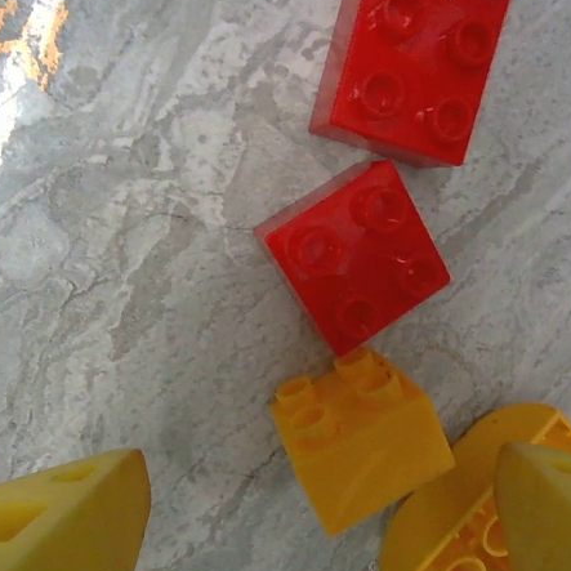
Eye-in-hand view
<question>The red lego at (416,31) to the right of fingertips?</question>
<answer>yep</answer>
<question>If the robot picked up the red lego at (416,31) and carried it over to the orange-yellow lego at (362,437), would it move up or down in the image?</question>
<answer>down</answer>
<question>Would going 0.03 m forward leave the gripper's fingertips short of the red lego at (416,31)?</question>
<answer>yep</answer>
